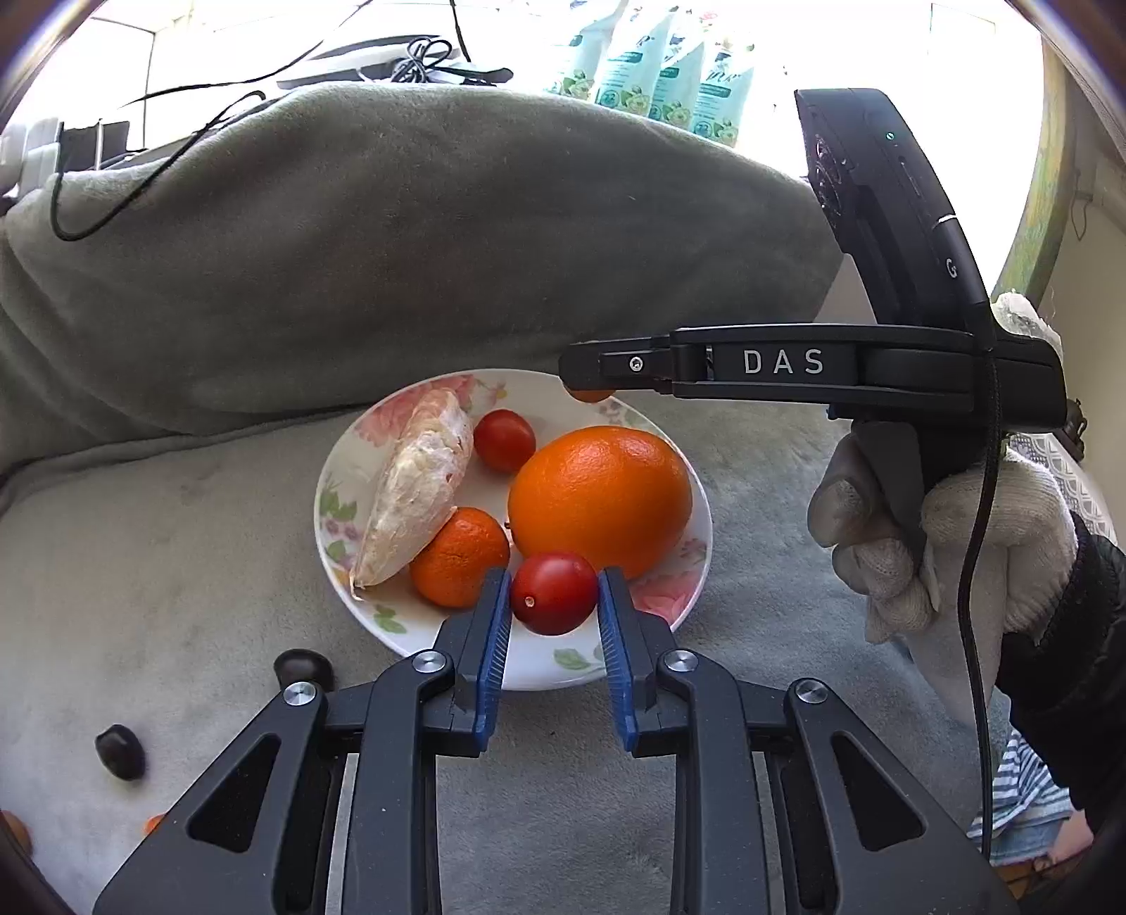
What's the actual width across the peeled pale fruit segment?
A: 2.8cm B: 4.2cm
A
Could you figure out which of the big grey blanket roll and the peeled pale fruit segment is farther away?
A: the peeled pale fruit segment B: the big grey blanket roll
B
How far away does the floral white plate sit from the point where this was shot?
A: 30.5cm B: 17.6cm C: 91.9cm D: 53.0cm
B
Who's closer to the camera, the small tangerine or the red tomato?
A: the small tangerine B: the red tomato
A
